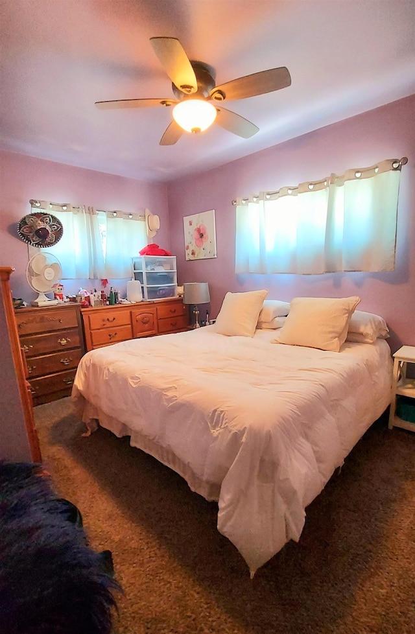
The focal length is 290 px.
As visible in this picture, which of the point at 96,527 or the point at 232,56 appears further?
the point at 232,56

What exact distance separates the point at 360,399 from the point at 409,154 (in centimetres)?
193

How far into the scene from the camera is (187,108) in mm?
1700

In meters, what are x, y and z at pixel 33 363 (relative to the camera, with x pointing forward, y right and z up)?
(2.81, -1.67, -0.44)

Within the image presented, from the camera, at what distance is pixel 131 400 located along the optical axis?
5.74 ft

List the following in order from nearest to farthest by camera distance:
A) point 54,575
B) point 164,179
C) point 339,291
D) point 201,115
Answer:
point 54,575 → point 201,115 → point 339,291 → point 164,179

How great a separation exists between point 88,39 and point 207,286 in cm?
252

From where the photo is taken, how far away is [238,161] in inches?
133

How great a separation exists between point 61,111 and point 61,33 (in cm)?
79

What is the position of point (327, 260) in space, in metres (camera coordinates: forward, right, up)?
(2.69, 1.10, 0.52)

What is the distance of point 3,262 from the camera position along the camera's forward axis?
2.93 m

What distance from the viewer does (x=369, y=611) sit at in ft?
3.44

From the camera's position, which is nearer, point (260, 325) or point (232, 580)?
point (232, 580)

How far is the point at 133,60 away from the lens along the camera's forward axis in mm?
1730

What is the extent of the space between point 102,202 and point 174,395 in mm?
2993

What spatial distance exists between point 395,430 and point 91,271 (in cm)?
338

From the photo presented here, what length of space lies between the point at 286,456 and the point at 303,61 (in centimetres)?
225

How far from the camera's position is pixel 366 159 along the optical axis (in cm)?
247

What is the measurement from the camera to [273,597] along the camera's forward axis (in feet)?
3.63

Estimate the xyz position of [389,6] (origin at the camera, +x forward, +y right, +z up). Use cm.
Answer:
(144, 90, 153)

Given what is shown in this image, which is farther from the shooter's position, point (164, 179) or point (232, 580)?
point (164, 179)

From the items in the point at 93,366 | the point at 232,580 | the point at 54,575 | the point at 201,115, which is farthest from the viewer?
the point at 93,366

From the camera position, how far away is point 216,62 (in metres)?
1.79
